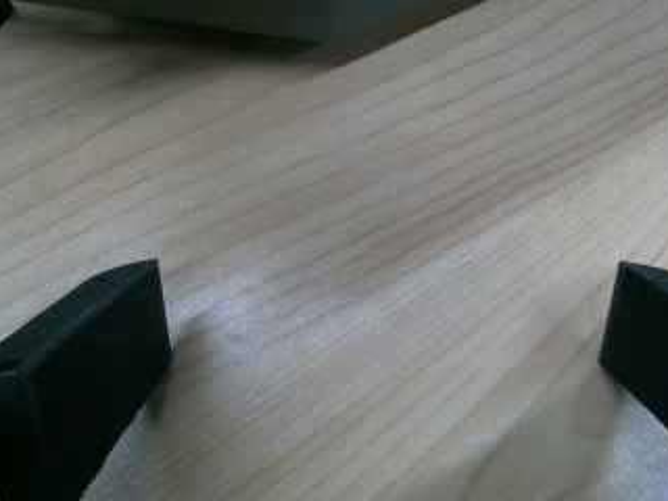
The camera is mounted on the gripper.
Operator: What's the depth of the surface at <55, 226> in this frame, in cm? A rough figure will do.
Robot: The surface at <55, 226> sits about 16 centimeters away.
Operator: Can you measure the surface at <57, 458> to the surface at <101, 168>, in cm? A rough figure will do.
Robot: ~13 centimeters
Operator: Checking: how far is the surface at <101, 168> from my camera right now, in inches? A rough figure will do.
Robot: It's 7 inches away.
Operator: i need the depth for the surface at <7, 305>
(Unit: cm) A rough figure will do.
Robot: Its depth is about 14 centimeters.
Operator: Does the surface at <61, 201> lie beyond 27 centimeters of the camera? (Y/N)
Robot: N
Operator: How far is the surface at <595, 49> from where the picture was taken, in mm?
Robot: Somewhere near 193 millimeters.
